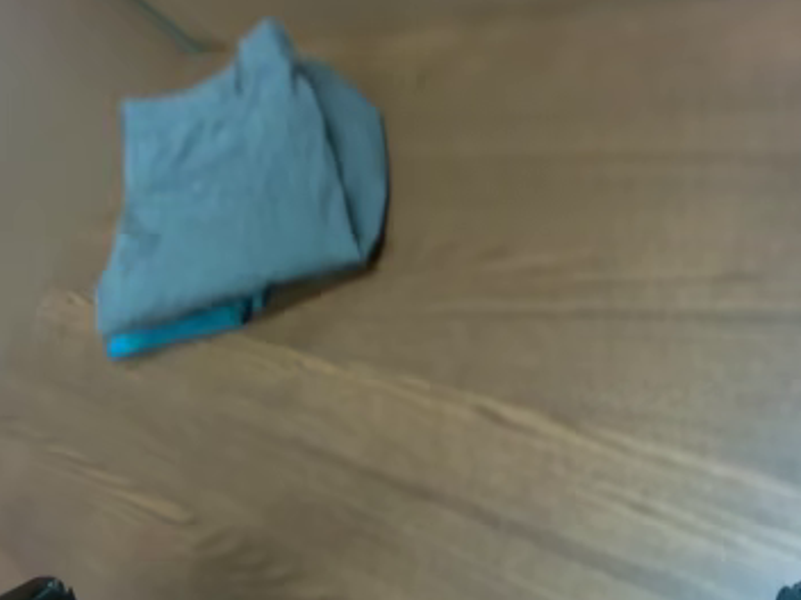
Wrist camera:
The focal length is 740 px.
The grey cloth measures 265 millimetres across.
